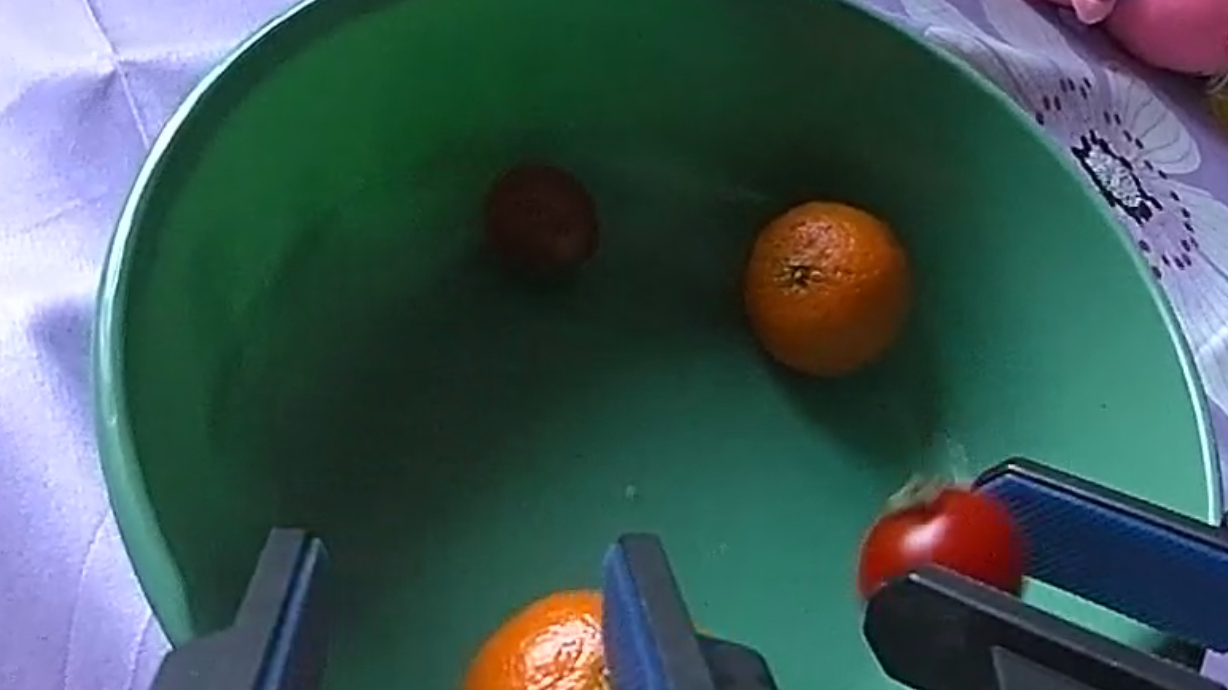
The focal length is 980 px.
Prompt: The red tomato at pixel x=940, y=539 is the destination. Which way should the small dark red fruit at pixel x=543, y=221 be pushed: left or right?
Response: Right

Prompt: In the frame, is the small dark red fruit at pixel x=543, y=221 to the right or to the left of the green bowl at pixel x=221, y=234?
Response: Right

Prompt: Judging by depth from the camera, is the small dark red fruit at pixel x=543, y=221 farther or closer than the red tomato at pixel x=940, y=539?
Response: Farther

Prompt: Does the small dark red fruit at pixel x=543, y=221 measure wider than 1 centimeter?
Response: Yes

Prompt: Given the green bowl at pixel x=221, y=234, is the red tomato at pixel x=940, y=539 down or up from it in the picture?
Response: Down

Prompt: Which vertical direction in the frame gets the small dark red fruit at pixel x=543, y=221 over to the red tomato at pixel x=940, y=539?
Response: Down

